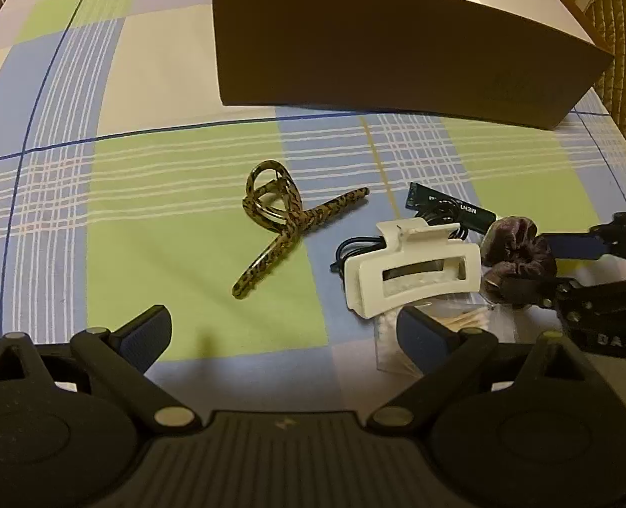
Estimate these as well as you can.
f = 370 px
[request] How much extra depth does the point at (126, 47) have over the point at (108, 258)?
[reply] 6.8 centimetres
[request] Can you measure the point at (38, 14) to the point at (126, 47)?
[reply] 18.1 centimetres
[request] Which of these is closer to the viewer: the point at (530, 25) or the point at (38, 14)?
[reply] the point at (530, 25)
